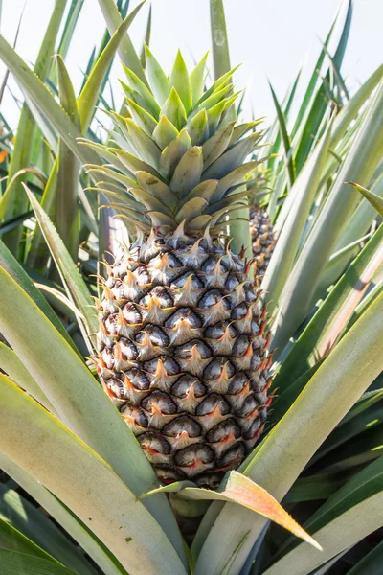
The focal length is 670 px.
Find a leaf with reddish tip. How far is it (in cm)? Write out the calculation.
Pixel: (251, 501)
Endpoints: (187, 487), (321, 547)
Span in pixels = √((321 − 187)² + (547 − 487)²) = 147 px
Physical span ≈ 8.4 cm
Depth = focal length × physical span / span in pixels = 670 × 8.4 / 147 = 38.3 cm
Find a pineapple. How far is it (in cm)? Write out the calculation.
Pixel: (183, 279)
Endpoints: (179, 53), (198, 482)
Span in pixels = √((198 − 179)² + (482 − 53)²) = 429 px
Physical span ≈ 30.8 cm
Depth = focal length × physical span / span in pixels = 670 × 30.8 / 429 = 48.1 cm
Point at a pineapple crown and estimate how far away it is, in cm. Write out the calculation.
Pixel: (175, 151)
Endpoints: (164, 232), (179, 52)
Span in pixels = √((179 − 164)² + (232 − 52)²) = 181 px
Physical span ≈ 13.4 cm
Depth = focal length × physical span / span in pixels = 670 × 13.4 / 181 = 49.6 cm
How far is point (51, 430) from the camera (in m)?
0.36
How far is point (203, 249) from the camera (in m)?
0.49
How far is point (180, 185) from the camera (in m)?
0.50
